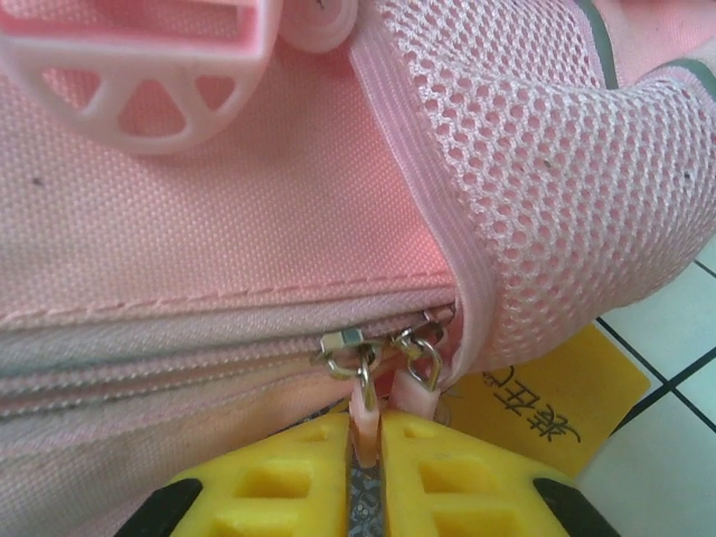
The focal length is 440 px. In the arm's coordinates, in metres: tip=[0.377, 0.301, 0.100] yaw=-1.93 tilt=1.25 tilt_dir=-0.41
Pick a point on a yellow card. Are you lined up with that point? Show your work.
Yellow card: at (548, 420)
Going straight down, the gripper lands at: (367, 436)
Error right in the picture ~ 0.085 m
Error up in the picture ~ 0.043 m
Picture right, in the arm's axes = (cos(yaw), sin(yaw)) = (cos(-1.93), sin(-1.93)) = (-0.352, -0.936)
Picture up, in the arm's axes = (-sin(yaw), cos(yaw)) = (0.936, -0.352)
Move = error right * picture right + error up * picture up = 0.085 * (-0.352, -0.936) + 0.043 * (0.936, -0.352) = (0.010, -0.095) m
Target = tip + move = (0.377, 0.301) + (0.010, -0.095) = (0.387, 0.206) m
Length of the move = sqrt(0.010**2 + (-0.095)**2) = 0.096 m
Lined up (within 0.02 m)? 0.096 >= 0.02, so no
